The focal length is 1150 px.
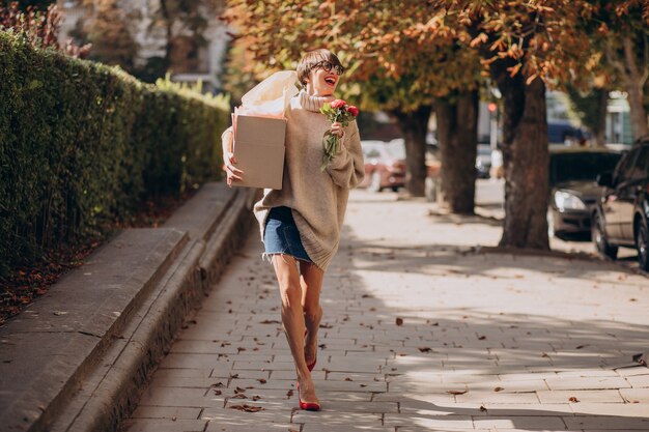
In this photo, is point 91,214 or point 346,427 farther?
point 91,214

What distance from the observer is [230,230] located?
14180 millimetres

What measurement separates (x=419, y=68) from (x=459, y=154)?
6.19m

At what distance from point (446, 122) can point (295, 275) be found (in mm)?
16561

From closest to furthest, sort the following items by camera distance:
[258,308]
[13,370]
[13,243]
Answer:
[13,370] < [13,243] < [258,308]

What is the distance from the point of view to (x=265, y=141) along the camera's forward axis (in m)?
6.24

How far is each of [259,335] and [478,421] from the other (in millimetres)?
3008

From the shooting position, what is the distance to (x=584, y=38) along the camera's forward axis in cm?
1234

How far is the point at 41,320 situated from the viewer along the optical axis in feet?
21.4

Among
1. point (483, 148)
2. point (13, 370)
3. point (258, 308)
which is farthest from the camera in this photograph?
point (483, 148)

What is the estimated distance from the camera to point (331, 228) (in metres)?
6.43

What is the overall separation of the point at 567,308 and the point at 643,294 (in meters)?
1.32

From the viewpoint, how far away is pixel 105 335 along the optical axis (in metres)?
6.46

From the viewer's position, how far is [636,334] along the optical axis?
900 centimetres

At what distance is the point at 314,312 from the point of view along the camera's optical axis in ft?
22.1

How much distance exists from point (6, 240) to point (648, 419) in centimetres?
432

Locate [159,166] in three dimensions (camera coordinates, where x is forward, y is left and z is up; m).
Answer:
(15.59, 2.24, 0.67)

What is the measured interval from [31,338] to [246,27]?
9.76m

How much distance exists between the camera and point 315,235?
6.38 metres

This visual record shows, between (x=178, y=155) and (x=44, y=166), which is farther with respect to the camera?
(x=178, y=155)

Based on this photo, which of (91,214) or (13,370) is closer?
(13,370)

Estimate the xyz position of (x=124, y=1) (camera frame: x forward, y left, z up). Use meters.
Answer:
(46.38, 8.05, 8.65)

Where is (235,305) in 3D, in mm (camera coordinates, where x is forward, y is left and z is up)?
(10422, 803, -808)
